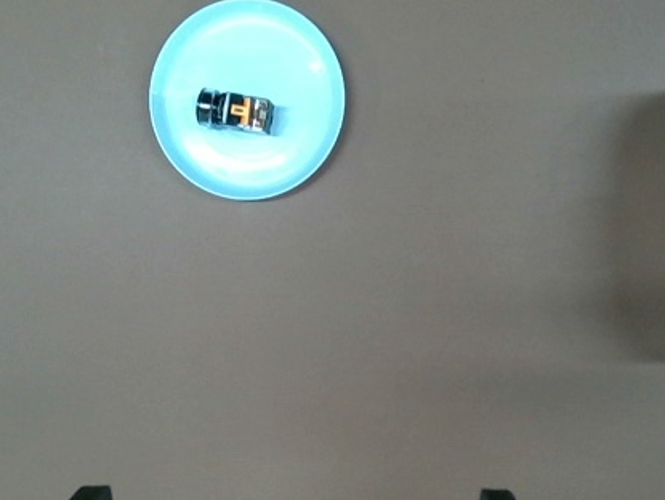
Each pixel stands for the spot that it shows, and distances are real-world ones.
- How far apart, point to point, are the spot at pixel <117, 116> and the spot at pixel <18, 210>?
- 140 mm
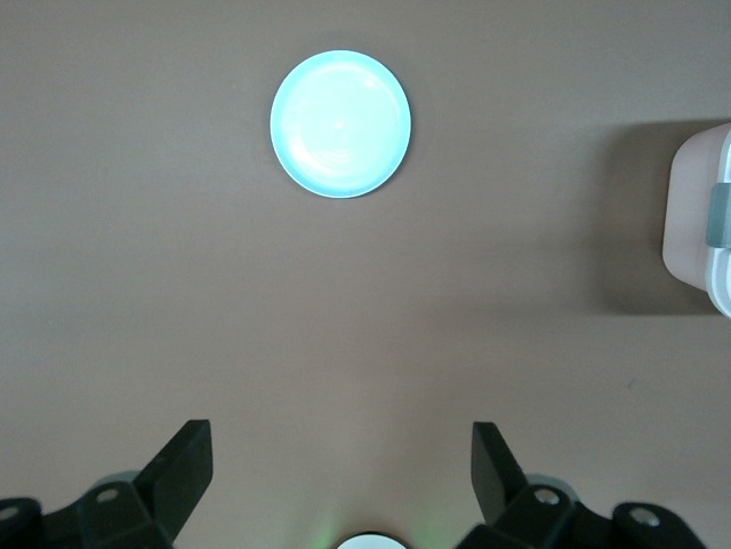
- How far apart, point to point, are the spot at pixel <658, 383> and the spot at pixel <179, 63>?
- 809 mm
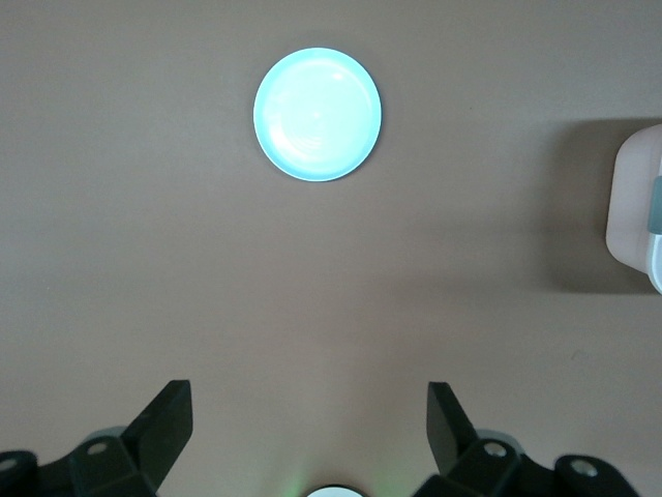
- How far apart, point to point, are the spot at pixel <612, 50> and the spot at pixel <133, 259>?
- 782 mm
